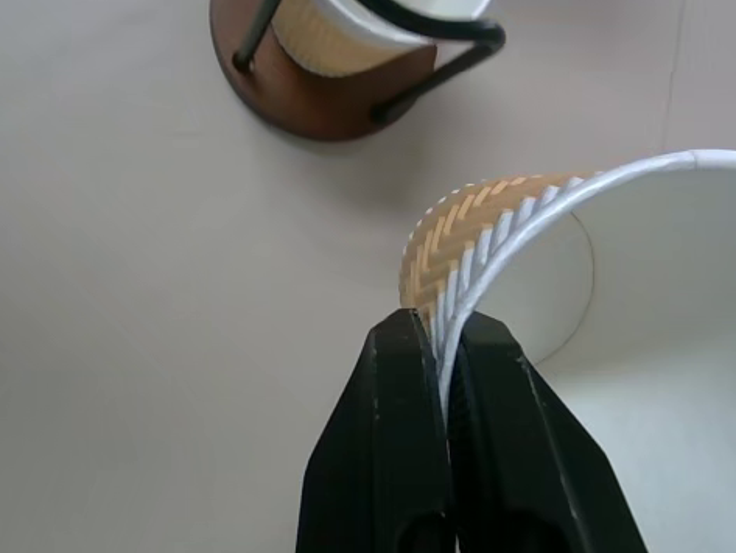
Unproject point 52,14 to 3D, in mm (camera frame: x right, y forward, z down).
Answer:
(-125, 234, -103)

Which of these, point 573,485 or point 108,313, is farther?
point 108,313

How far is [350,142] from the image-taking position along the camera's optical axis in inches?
11.18

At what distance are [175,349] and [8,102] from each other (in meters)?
0.119

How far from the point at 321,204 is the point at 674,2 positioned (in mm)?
254

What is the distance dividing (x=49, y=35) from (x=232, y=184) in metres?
0.092

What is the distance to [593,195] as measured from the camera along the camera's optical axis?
0.254 feet

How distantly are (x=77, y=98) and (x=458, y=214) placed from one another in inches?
7.86

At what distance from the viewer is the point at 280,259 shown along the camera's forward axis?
10.98 inches

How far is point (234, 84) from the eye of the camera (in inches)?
10.30

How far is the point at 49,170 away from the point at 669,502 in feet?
0.778

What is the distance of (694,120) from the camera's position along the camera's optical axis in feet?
1.213

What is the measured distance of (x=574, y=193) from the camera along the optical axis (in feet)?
0.254

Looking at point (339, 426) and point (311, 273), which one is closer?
point (339, 426)

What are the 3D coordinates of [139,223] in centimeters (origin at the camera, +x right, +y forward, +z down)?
(-9.6, 25.6, -2.2)

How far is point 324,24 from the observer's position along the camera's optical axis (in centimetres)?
20.8

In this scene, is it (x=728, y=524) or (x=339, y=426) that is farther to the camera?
(x=728, y=524)

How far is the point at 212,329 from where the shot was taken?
0.271 metres

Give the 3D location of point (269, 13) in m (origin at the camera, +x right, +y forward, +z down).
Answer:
(-0.034, 0.207, -0.091)

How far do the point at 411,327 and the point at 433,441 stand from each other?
2.0cm

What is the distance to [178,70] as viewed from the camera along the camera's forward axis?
25.4 cm

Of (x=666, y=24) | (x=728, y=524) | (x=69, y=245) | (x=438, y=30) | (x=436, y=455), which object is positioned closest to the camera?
(x=436, y=455)

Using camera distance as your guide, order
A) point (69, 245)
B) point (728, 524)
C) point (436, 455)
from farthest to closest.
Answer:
point (69, 245) > point (728, 524) > point (436, 455)
